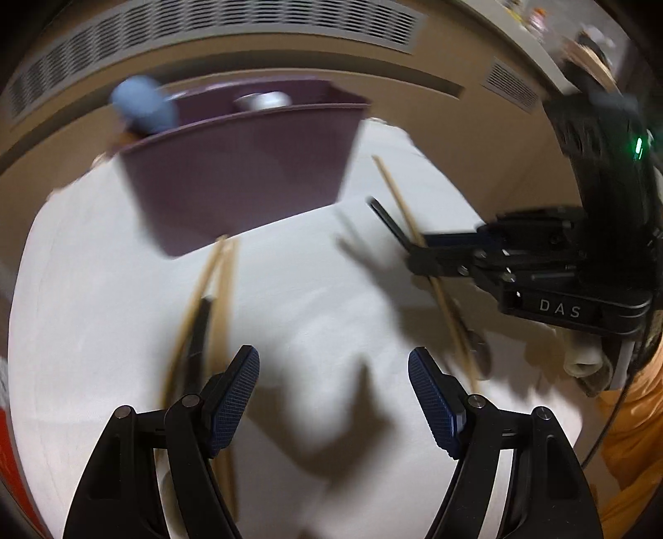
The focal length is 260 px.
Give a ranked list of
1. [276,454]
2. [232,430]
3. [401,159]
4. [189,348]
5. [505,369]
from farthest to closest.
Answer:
[401,159], [505,369], [189,348], [276,454], [232,430]

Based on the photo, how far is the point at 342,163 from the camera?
0.662 ft

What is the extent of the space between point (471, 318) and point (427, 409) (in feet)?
0.47

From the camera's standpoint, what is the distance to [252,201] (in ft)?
0.60

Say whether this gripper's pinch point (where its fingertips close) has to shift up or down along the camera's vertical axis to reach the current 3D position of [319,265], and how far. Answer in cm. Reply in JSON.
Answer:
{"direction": "up", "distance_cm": 4.7}

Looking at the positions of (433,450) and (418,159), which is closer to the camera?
(433,450)

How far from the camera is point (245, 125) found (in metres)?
0.13

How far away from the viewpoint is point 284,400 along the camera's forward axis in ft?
0.47

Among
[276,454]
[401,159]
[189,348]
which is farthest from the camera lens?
[401,159]

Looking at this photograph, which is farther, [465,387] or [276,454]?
[465,387]

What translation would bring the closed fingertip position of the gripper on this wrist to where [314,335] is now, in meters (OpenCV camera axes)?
(-0.012, 0.002, 0.038)

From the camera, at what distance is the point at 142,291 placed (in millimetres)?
155

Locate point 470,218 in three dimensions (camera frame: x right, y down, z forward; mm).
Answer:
(173, -78, 280)

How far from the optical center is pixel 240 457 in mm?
117

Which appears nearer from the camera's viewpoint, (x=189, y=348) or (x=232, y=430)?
(x=232, y=430)

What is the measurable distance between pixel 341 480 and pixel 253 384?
0.288ft

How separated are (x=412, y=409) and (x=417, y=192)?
0.24 meters

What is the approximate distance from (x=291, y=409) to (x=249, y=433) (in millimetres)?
31

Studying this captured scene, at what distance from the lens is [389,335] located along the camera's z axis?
0.584 ft

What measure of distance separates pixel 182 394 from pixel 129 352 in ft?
0.17

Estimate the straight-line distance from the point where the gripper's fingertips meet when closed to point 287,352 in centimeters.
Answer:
4.2

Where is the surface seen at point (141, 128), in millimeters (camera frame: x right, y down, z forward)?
(-142, -112, 124)

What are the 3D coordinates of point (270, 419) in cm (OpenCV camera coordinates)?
(-3.7, 8.3, 13.4)

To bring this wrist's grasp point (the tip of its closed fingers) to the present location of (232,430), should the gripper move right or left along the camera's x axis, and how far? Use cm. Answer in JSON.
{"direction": "left", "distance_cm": 3.6}

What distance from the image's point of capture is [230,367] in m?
0.09

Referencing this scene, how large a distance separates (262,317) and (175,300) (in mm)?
68

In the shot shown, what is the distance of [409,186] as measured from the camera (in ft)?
0.93
